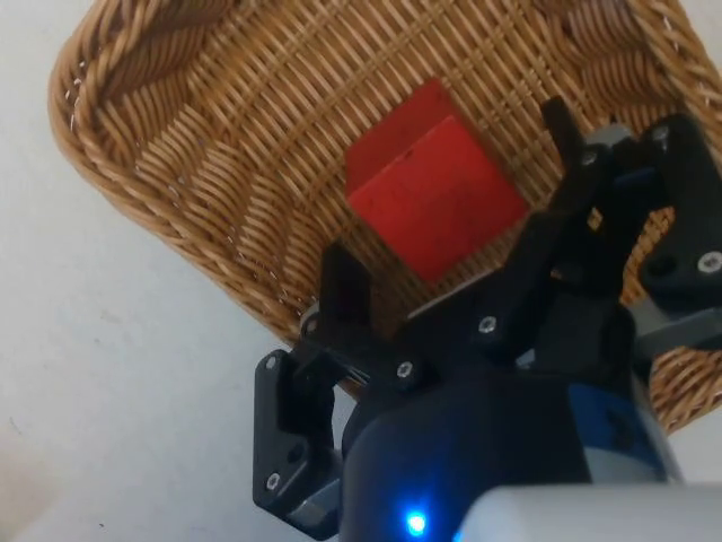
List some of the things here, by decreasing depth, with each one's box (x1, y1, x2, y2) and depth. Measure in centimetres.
1. brown wicker basket: [50, 0, 722, 429], 29.0 cm
2. red cube: [346, 79, 527, 281], 24.2 cm

